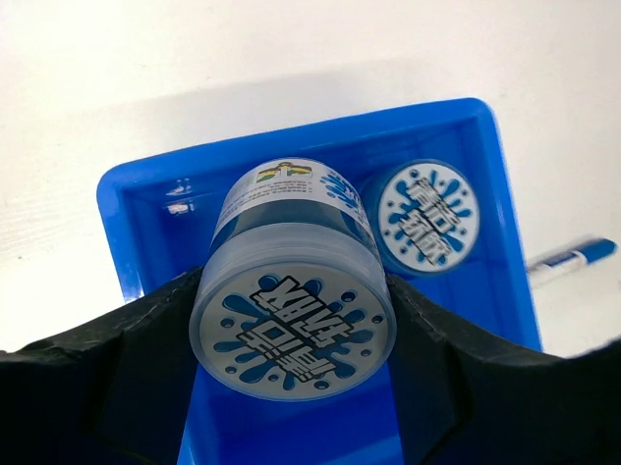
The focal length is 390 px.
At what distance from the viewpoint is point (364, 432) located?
23.1cm

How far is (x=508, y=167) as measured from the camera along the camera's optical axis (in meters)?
0.304

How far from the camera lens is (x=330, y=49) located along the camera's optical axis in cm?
27.2

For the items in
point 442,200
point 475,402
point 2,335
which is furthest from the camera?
point 2,335

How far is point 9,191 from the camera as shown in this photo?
8.97 inches

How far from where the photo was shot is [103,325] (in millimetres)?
89

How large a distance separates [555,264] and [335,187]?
0.816 feet

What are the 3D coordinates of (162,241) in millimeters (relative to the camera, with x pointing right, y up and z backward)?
(-90, -6, -234)

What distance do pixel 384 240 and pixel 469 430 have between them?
135mm

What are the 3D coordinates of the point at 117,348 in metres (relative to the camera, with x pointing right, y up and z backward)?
(-0.040, -0.024, -0.080)

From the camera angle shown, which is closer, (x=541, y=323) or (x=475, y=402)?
(x=475, y=402)

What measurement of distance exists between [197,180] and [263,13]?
0.142 meters

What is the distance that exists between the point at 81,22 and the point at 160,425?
0.248 meters

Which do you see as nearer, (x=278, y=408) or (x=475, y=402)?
(x=475, y=402)

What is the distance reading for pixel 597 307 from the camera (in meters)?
0.322

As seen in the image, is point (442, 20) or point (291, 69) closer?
point (291, 69)

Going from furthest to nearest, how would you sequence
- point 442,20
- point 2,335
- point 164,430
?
point 442,20, point 2,335, point 164,430

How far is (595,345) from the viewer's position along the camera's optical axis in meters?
0.322

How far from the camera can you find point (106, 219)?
0.162 meters

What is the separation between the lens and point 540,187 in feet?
1.018

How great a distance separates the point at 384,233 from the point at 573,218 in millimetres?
216

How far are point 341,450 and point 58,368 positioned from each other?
197mm

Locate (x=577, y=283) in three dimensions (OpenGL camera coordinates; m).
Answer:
(0.222, -0.042, -0.318)
